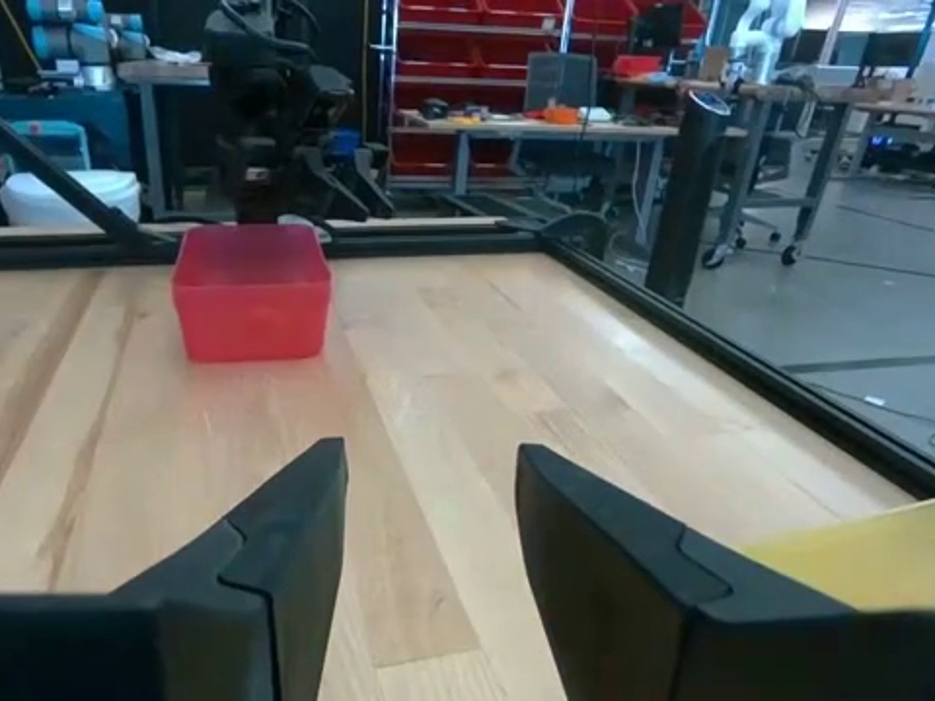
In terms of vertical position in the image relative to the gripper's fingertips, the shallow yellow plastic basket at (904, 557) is further down.
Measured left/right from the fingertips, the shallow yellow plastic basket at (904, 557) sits 21.9 centimeters to the right.
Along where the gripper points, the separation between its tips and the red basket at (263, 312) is 37.9 centimeters.
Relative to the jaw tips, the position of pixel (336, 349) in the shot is higher.
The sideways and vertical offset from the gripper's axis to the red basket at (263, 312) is 9.9 centimeters to the left and 8.7 centimeters down.
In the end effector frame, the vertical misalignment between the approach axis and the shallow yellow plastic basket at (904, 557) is 12.2 centimeters down.
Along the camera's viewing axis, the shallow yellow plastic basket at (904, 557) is 27.2 centimeters out.
